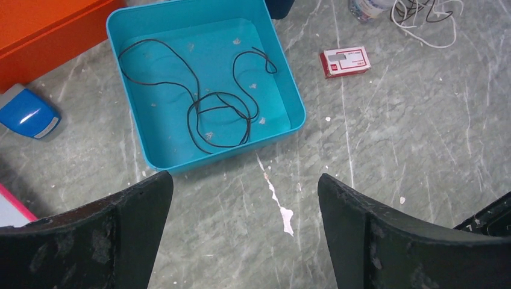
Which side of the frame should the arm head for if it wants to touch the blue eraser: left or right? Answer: left
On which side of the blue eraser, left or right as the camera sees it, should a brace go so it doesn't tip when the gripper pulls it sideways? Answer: right
